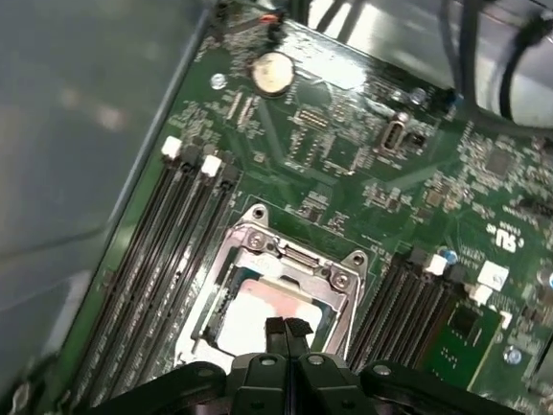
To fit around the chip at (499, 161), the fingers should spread 1.2 centimetres.
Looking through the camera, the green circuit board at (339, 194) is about 19.3 centimetres away.
